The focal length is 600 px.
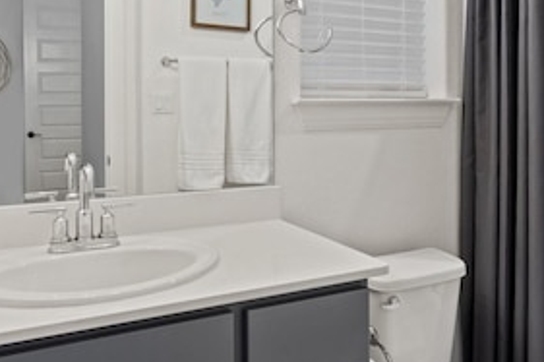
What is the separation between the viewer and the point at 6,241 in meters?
1.50

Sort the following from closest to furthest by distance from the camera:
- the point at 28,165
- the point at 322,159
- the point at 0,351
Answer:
the point at 0,351 → the point at 28,165 → the point at 322,159

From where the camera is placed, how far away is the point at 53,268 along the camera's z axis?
1.38 metres

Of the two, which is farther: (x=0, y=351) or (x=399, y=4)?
(x=399, y=4)

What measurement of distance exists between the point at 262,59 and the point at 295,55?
12 cm

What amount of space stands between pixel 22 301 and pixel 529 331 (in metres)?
1.41

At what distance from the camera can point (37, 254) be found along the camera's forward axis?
4.62ft

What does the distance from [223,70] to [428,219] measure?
35.4 inches

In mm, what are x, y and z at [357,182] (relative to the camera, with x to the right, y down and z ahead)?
(278, 1, 1940)

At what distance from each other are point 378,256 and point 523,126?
614 millimetres

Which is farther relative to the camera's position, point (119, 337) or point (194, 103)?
point (194, 103)

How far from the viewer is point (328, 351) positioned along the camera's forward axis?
126 cm

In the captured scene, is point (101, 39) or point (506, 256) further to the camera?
point (506, 256)

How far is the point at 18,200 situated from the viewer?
4.98 feet

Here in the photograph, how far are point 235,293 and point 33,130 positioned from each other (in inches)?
28.5

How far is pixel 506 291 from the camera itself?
1893 mm

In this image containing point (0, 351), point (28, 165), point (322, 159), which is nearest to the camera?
point (0, 351)

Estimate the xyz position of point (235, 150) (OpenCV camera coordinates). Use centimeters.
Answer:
(-10, -9, 173)

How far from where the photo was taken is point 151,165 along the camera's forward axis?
164 cm

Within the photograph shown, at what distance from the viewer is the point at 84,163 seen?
1.58 metres

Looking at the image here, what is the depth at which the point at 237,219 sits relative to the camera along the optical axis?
68.7 inches

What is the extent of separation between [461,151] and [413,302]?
60cm

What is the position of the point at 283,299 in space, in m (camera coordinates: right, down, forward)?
(0.03, 0.22, 1.21)
